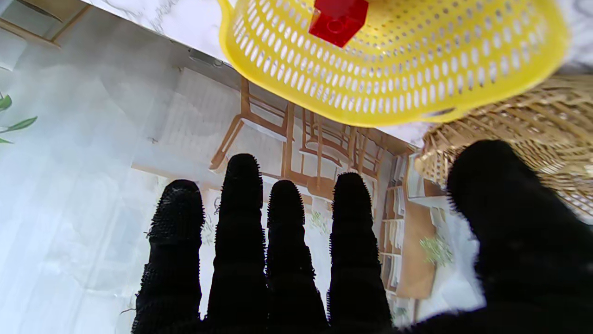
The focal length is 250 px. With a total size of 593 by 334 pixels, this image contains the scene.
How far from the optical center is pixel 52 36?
44.1cm

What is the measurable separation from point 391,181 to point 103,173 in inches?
33.25

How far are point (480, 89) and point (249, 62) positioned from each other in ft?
0.527

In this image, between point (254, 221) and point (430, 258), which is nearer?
point (254, 221)

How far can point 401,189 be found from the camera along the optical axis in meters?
0.953

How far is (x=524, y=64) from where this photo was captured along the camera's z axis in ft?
0.436

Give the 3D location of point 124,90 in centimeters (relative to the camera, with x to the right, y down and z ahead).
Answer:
(-31.8, -15.2, 48.4)

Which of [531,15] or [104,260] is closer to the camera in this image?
[531,15]

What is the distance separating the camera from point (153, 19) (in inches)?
10.76

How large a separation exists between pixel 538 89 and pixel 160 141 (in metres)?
0.548

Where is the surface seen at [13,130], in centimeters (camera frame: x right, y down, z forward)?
(-44.0, -6.3, 39.4)

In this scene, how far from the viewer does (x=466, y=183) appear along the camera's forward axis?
0.063 m

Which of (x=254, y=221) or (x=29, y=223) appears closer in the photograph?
(x=254, y=221)

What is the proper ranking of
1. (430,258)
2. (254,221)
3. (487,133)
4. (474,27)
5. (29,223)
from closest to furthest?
(254,221) → (474,27) → (487,133) → (29,223) → (430,258)

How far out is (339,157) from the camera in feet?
2.430

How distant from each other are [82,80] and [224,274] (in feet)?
1.778

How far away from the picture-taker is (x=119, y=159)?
0.460 m

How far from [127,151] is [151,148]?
40 millimetres

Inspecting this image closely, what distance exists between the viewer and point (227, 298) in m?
0.085

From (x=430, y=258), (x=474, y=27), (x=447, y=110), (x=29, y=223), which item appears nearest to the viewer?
(x=474, y=27)

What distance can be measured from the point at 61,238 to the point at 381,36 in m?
0.531

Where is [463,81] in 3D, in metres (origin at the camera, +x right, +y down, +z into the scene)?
(0.119, -0.060, 0.172)

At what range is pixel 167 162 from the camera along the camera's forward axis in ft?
1.643
